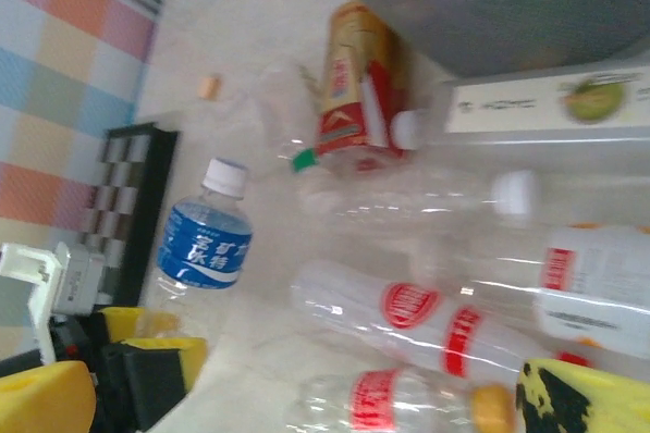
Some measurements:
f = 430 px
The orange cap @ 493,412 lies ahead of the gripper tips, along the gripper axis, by 4.1 in.
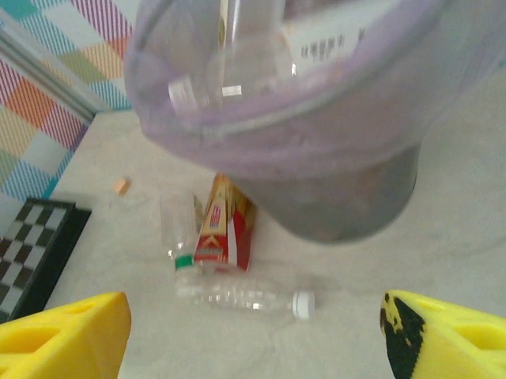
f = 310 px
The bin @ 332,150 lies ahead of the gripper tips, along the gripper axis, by 4.4 in.
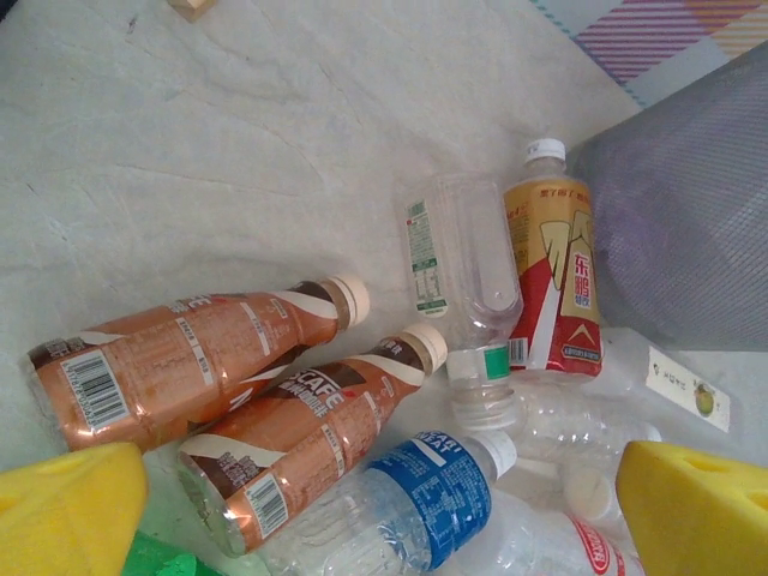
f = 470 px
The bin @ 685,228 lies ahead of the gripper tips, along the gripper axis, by 9.0 in.
